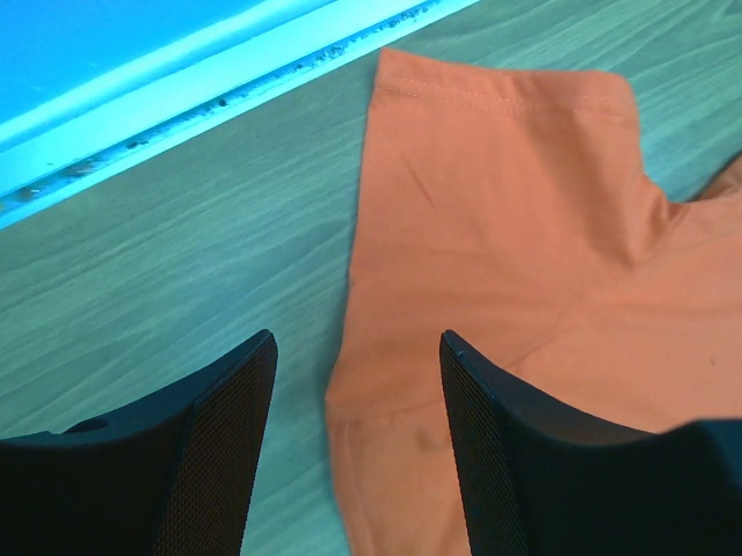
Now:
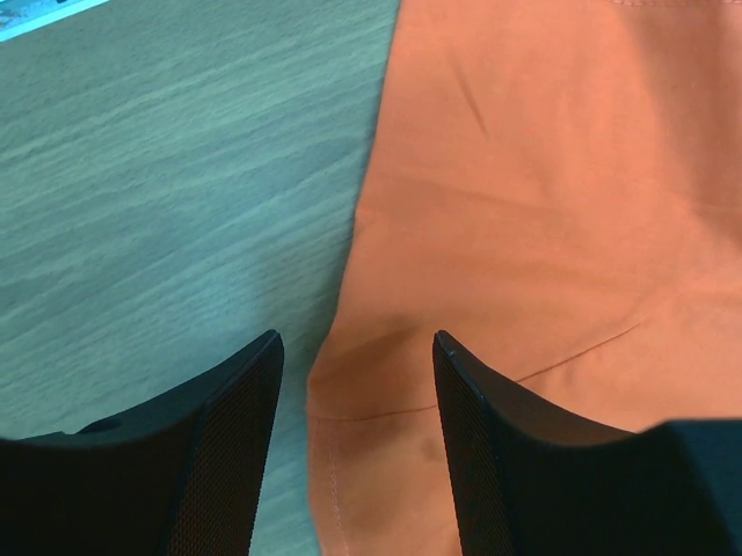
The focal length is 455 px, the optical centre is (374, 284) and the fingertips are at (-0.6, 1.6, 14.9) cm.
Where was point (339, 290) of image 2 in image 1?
[342, 326]
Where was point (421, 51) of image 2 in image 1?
[383, 157]
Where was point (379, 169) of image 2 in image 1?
[362, 239]
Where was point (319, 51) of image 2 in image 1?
[314, 164]
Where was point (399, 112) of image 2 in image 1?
[372, 199]
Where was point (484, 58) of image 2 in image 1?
[426, 158]
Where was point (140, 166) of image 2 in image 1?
[195, 253]
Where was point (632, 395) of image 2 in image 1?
[568, 383]
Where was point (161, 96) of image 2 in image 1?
[208, 205]
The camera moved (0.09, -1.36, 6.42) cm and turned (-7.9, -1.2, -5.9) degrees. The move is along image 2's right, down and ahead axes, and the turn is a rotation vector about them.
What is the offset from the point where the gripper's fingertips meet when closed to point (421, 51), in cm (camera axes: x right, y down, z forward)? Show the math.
Match in image 1: (383, 157)
Lens distortion: small, but the parallax is too slight for a reliable depth
Estimated depth ~ 15.9 cm
Right of the camera = (x - centre x) * depth / focal length = (421 - 374) * 15.9 / 455 = 1.6 cm
Down from the camera = (y - centre y) * depth / focal length = (51 - 284) * 15.9 / 455 = -8.1 cm
From the fingertips = (right, down, depth) - fingertips = (1.6, -8.1, 15.9) - (-0.6, 1.6, 14.9) = (2.2, -9.7, 1.0) cm
Between the fingers? no
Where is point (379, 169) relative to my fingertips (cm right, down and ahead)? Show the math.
Match in image 1: (362, 239)
Lens distortion: small
With the camera's turn undone = (362, 239) rotated by (7.9, 1.2, 5.9) degrees = (379, 174)
Disparity in y = 174 - 169 = 5 px, too small to triangulate
Estimated depth ~ 16.2 cm
Right of the camera = (x - centre x) * depth / focal length = (379 - 374) * 16.2 / 455 = 0.2 cm
Down from the camera = (y - centre y) * depth / focal length = (169 - 284) * 16.2 / 455 = -4.1 cm
From the fingertips = (right, down, depth) - fingertips = (0.2, -4.1, 16.2) - (-0.6, 1.6, 14.9) = (0.8, -5.7, 1.3) cm
Between the fingers? no
